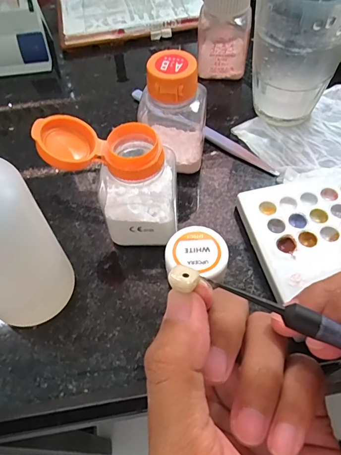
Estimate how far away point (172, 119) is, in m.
0.209
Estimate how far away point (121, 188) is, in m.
0.172
